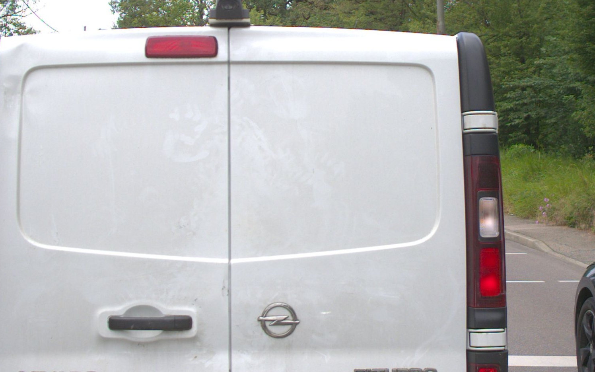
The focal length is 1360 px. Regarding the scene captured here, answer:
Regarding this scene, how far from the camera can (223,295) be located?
4.28m

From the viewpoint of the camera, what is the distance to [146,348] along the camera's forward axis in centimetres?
423

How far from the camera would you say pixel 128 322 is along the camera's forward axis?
4.28 metres

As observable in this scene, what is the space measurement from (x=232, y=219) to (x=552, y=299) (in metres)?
10.4

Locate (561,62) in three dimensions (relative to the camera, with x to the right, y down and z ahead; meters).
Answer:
(7.47, -3.47, 38.58)

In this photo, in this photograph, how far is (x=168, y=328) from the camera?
13.9 ft

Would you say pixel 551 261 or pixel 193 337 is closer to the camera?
pixel 193 337

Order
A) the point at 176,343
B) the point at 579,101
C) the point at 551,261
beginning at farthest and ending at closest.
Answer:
1. the point at 579,101
2. the point at 551,261
3. the point at 176,343

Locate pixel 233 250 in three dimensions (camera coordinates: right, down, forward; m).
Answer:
(-0.20, 0.20, 4.26)

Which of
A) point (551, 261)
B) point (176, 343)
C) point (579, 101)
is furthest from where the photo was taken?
point (579, 101)

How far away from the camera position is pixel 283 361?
427cm

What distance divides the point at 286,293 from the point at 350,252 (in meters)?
0.24

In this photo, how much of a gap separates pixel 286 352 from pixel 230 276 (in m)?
0.29

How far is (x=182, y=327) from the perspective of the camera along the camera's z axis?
4281 millimetres

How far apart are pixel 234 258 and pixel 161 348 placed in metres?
0.36

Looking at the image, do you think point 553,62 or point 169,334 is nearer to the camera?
point 169,334

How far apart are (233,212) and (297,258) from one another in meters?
0.25

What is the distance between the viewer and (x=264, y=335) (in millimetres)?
4260

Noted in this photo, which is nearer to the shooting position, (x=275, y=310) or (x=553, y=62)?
(x=275, y=310)

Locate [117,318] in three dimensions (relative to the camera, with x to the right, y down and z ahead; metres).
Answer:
(-0.56, 0.41, 4.27)

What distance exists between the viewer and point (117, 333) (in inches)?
168

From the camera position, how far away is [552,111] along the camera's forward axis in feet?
130

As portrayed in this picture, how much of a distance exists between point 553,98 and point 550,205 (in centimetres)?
1431
